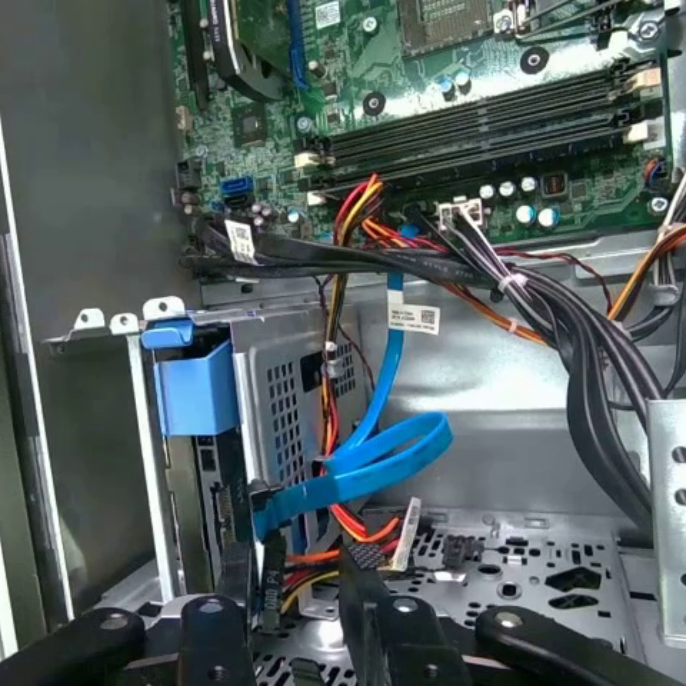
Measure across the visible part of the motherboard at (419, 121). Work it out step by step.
Actual size: about 24.4 cm
Edge pixels: (177, 121), (663, 121)
Size in pixels = 663 - 177 = 486 px
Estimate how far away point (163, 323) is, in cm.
19.6
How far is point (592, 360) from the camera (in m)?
0.19
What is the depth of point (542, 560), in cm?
26.4
